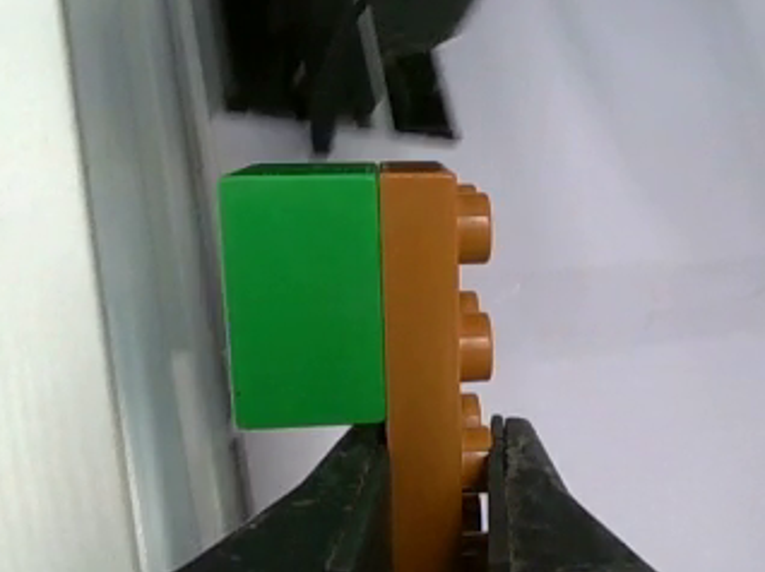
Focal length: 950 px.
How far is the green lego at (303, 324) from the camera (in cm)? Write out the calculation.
Physical size ≈ 3.3 cm
Opposite edges: (296, 167), (309, 424)
Size in the image = sqrt((309 - 296)^2 + (424 - 167)^2) = 257 px
Distance = focal length * physical size / size in the image = 950 * 3.3 / 257 = 12.2 cm
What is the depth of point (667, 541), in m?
0.453
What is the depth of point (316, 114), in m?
0.403
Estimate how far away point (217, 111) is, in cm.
37.8
